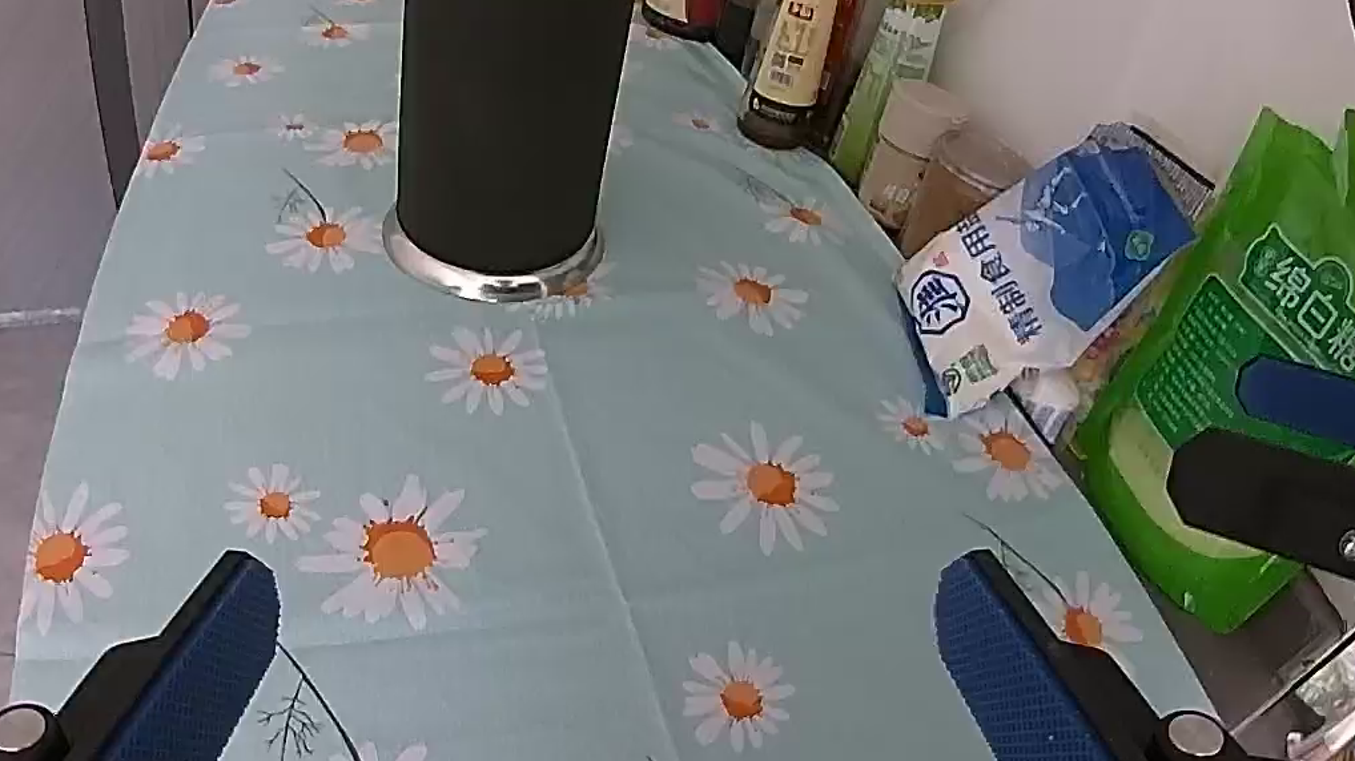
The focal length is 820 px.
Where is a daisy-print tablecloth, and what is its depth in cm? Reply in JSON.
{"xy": [610, 483], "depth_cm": 33.2}
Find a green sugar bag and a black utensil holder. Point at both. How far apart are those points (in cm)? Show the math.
Green sugar bag: pixel (1190, 371), depth ≈ 31.5 cm
Black utensil holder: pixel (506, 117), depth ≈ 35.4 cm
Gap across the image ≈ 33.6 cm
Depth gap = 35.4 - 31.5 = 3.9 cm
Straight-line distance = sqrt(gap across the image^2 + depth gap^2) = sqrt(33.6^2 + 3.9^2) = 33.8 cm
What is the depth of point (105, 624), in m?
0.239
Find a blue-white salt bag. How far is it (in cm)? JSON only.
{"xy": [1036, 270], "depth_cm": 39.6}
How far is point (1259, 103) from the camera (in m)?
0.304
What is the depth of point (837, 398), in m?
0.393
